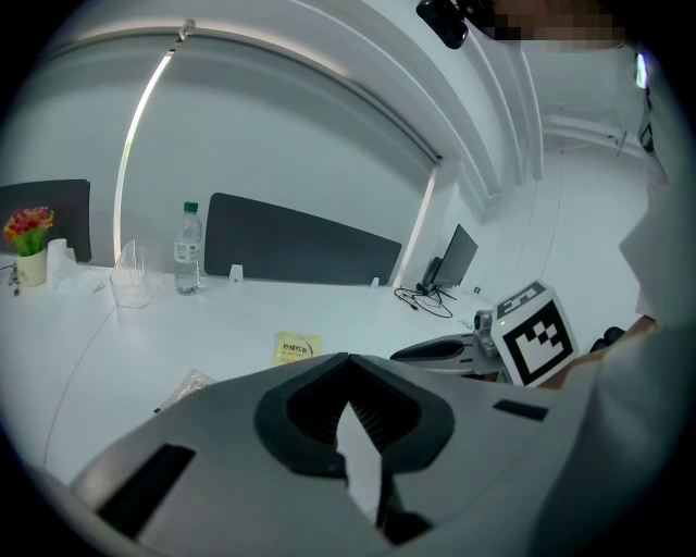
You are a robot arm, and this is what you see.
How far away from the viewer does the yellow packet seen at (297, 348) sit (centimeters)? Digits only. 29
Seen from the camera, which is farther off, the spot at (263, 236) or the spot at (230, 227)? spot at (263, 236)
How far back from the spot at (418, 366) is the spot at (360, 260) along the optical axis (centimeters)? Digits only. 53
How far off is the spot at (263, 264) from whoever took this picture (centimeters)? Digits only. 48
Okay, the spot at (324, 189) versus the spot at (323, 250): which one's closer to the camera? spot at (323, 250)
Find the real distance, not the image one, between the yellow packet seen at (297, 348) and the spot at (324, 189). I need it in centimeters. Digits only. 73
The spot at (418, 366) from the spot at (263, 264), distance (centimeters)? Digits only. 48
